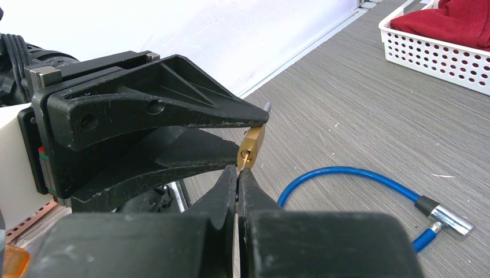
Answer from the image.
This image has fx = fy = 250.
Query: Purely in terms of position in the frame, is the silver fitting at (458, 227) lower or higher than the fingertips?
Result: In the frame, the silver fitting at (458, 227) appears lower than the fingertips.
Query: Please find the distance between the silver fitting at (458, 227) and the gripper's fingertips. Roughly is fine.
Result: Looks like 31 centimetres.
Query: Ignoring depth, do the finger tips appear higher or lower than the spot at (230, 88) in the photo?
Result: In the photo, the finger tips appear lower than the spot at (230, 88).
